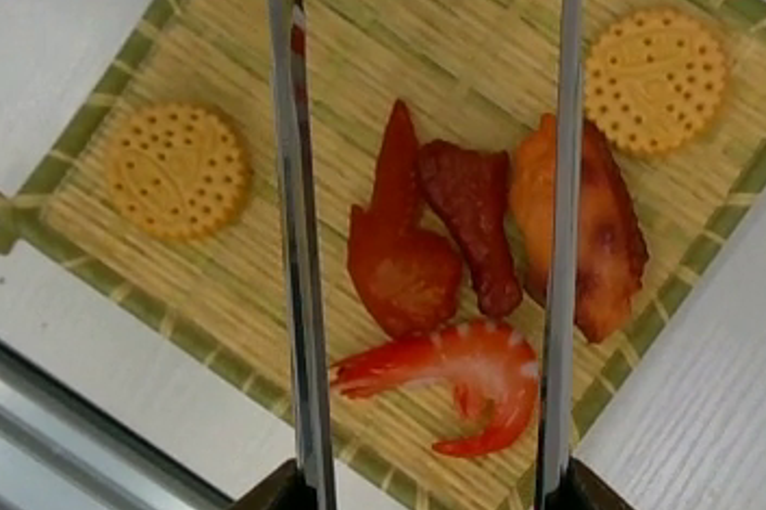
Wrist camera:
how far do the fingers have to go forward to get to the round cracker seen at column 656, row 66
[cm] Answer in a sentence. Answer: The approach depth from the fingertips to the round cracker seen at column 656, row 66 is about 17.1 cm.
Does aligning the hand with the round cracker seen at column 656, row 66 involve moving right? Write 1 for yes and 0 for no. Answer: 1
